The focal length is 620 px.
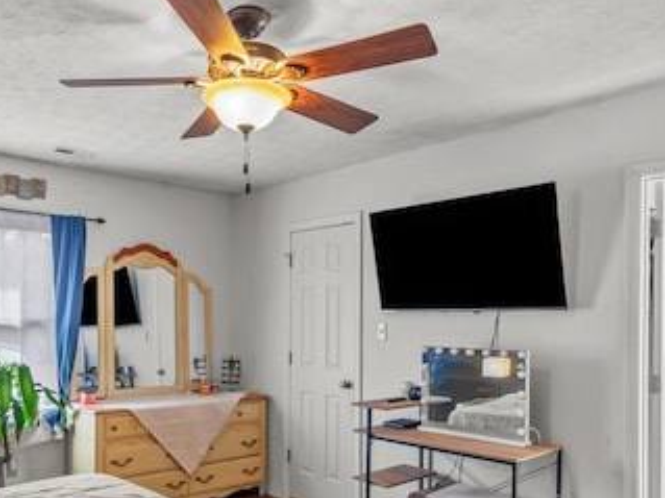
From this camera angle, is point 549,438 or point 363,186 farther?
point 363,186

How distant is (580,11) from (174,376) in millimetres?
3483

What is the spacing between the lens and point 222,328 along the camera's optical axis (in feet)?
16.6

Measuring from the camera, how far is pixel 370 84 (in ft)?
9.80

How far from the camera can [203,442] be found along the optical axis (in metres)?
4.19

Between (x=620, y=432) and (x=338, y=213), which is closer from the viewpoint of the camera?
(x=620, y=432)

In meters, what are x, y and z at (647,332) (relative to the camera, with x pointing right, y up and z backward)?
(1.46, -0.42, -3.31)

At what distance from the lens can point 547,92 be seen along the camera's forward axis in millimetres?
3252

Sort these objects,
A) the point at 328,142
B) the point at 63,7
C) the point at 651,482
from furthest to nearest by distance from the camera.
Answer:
the point at 328,142 → the point at 651,482 → the point at 63,7

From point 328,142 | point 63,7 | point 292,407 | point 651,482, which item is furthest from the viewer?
point 292,407

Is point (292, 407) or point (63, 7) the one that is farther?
point (292, 407)

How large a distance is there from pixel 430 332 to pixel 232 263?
193 centimetres

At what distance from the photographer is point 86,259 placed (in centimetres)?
419

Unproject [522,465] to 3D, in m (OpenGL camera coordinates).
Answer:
(0.99, -1.18, -3.51)

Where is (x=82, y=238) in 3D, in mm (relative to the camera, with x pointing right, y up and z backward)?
(-1742, 82, -4091)

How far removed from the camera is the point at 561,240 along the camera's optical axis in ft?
11.5

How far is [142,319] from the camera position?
177 inches

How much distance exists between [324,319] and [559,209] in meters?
1.73

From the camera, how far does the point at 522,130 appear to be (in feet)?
12.1

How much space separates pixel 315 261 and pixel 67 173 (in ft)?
6.20

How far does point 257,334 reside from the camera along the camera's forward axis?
5.00m

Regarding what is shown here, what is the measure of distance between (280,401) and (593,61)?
306cm

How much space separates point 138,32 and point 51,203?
2154 millimetres
